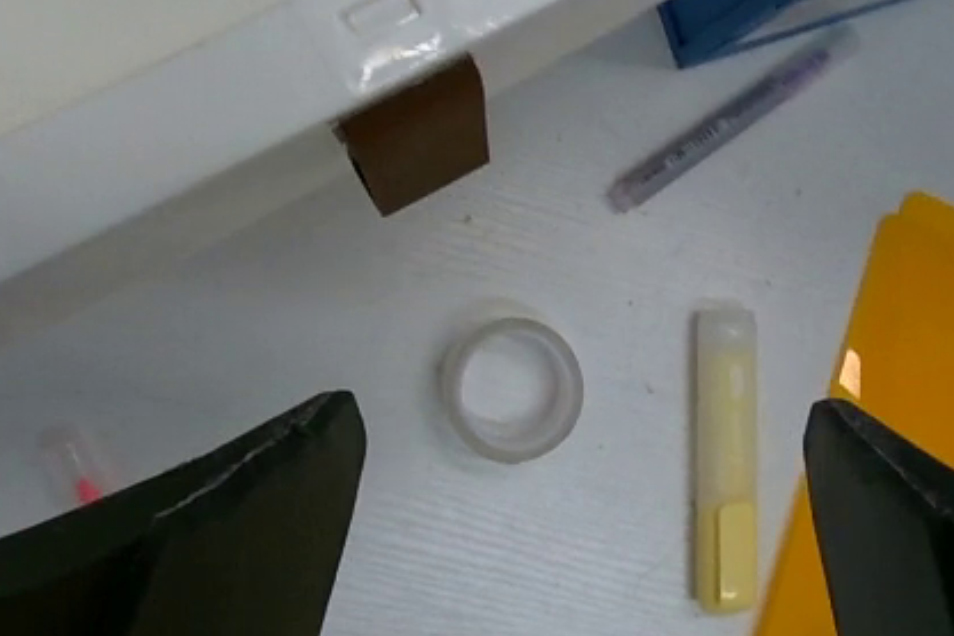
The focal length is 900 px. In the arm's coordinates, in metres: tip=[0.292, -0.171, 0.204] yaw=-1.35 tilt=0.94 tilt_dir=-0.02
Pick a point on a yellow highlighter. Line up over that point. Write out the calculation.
Yellow highlighter: pixel (728, 328)
Going straight down, the gripper lands at: (447, 370)
Offset right in the picture ≈ 0.107 m
Offset up in the picture ≈ 0.016 m
Picture right, in the arm's axes = (cos(yaw), sin(yaw)) = (cos(-1.35), sin(-1.35)) = (0.219, -0.976)
Picture up, in the arm's axes = (-sin(yaw), cos(yaw)) = (0.976, 0.219)
Move = offset right · picture right + offset up · picture up = 0.107 · (0.219, -0.976) + 0.016 · (0.976, 0.219) = (0.039, -0.101) m
Target = tip + move = (0.292, -0.171) + (0.039, -0.101) = (0.331, -0.272) m
Distance to move = √(0.039² + (-0.101)²) = 0.108 m
Lined up before moving (within 0.02 m)? 0.108 ≥ 0.02, so no
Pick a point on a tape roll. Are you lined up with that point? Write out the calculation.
Tape roll: pixel (525, 438)
Going straight down, the gripper lands at: (447, 370)
Offset right in the picture ≈ 0.029 m
Offset up in the picture ≈ -0.025 m
Picture right, in the arm's axes = (cos(yaw), sin(yaw)) = (cos(-1.35), sin(-1.35)) = (0.219, -0.976)
Picture up, in the arm's axes = (-sin(yaw), cos(yaw)) = (0.976, 0.219)
Move = offset right · picture right + offset up · picture up = 0.029 · (0.219, -0.976) + (-0.025) · (0.976, 0.219) = (-0.018, -0.034) m
Target = tip + move = (0.292, -0.171) + (-0.018, -0.034) = (0.274, -0.205) m
Distance to move = √((-0.018)² + (-0.034)²) = 0.038 m
Lined up (within 0.02 m)? 0.038 ≥ 0.02, so no
